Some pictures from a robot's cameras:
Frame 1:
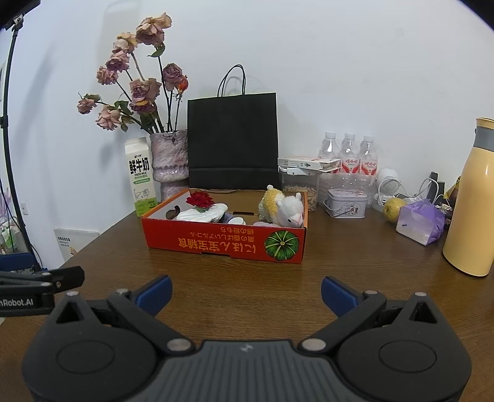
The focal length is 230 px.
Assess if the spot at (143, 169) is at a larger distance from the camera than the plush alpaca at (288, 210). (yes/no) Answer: yes
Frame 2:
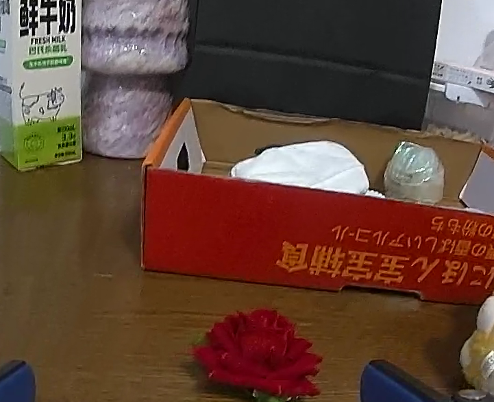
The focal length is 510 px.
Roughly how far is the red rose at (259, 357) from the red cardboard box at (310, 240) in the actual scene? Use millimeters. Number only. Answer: 111
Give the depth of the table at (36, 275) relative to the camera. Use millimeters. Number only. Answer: 305
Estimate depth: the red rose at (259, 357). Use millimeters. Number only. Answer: 217
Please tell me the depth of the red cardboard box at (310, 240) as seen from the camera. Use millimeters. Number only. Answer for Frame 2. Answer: 314
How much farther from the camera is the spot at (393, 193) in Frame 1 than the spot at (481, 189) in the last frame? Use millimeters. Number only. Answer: 102
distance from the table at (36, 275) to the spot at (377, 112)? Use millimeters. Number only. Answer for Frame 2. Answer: 382
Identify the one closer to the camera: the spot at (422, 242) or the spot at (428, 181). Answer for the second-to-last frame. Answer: spot at (422, 242)
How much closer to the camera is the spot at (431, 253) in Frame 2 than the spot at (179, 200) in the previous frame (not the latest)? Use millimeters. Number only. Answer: 264
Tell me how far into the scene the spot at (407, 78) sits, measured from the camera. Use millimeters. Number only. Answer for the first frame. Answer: 495
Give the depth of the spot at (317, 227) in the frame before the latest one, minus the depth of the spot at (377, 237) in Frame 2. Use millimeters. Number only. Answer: 226
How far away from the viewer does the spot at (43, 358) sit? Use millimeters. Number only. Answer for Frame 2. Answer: 234
